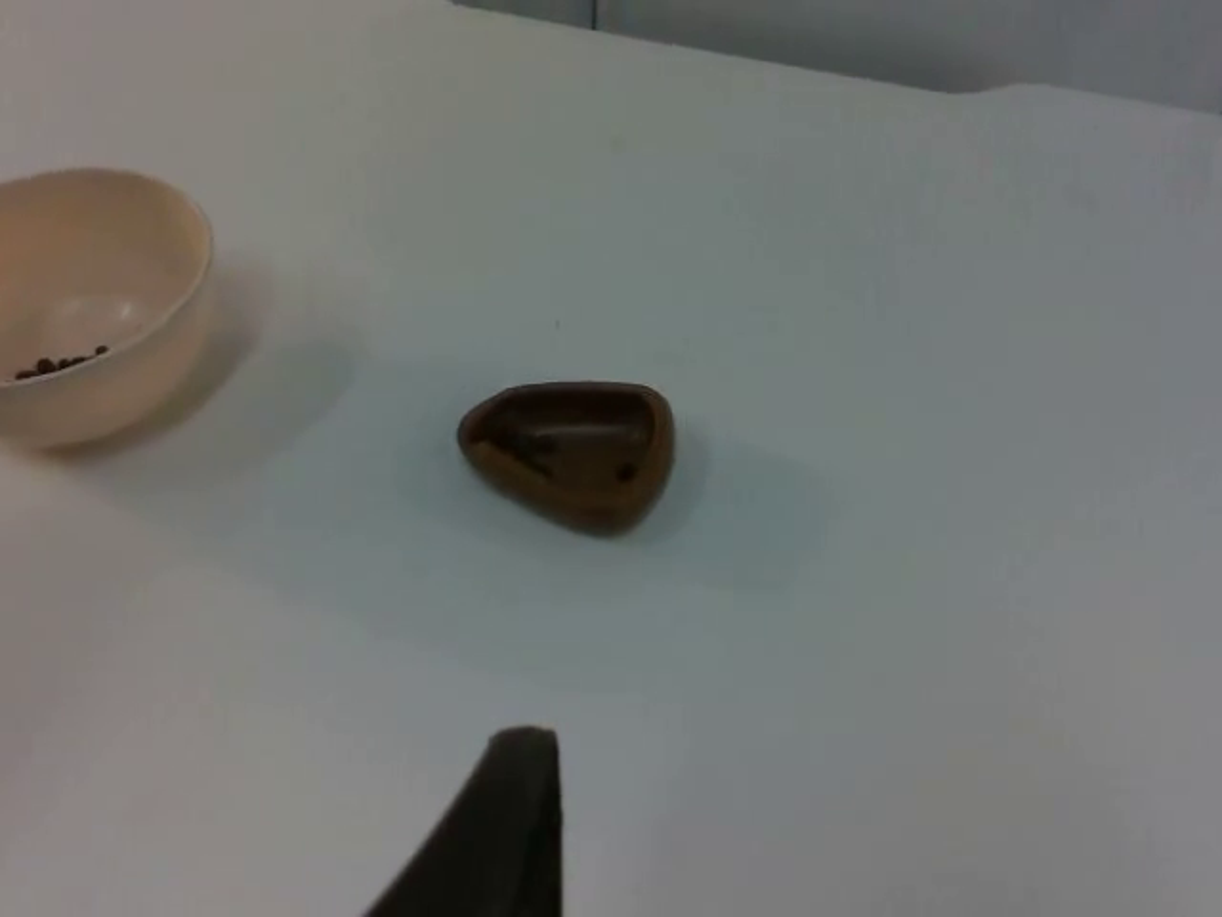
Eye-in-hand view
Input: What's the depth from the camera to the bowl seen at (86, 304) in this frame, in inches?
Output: Approximately 22.6 in.
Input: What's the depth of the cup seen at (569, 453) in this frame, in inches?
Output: Approximately 20.1 in.
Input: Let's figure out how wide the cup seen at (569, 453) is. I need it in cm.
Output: 8.9 cm, roughly.
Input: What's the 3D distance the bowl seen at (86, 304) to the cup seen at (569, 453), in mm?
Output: Roughly 257 mm in a straight line.
